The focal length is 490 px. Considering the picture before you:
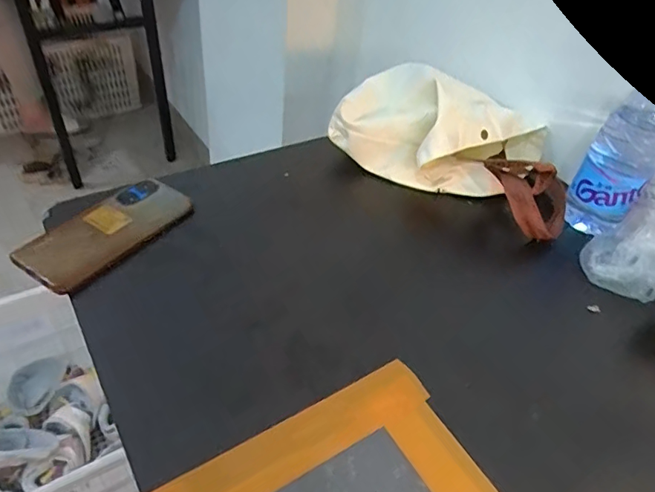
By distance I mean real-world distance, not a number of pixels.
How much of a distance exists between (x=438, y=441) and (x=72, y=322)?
91.9 cm

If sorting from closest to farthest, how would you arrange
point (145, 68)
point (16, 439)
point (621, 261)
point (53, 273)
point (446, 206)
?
point (53, 273) < point (621, 261) < point (446, 206) < point (16, 439) < point (145, 68)

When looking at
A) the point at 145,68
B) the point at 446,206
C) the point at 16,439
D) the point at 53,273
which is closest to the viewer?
the point at 53,273

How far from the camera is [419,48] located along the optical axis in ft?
3.33

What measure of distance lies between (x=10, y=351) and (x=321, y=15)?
0.95 meters

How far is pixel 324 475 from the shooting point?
13.66 inches

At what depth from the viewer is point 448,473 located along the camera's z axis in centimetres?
35.6

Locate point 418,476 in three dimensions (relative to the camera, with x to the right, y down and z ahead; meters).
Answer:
(0.065, 0.164, 0.353)

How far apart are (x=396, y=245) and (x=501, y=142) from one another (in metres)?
0.19

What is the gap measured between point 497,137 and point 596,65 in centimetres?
62.4

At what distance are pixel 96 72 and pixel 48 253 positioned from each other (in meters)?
1.89

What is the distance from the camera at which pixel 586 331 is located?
21.64 inches

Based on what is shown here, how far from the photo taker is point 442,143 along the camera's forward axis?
1.878ft

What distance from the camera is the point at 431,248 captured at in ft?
2.06

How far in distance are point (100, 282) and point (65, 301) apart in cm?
62.7

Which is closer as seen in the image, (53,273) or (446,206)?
(53,273)

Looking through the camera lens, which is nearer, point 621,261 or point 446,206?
point 621,261

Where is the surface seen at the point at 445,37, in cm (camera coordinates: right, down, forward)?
(24.3, -42.7, 101.4)

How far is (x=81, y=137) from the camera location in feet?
6.12

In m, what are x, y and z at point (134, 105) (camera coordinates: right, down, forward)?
(-0.866, -0.630, 2.216)

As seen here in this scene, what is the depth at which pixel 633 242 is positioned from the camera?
510 millimetres

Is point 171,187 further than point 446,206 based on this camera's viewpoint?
No

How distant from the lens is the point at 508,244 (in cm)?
60.7
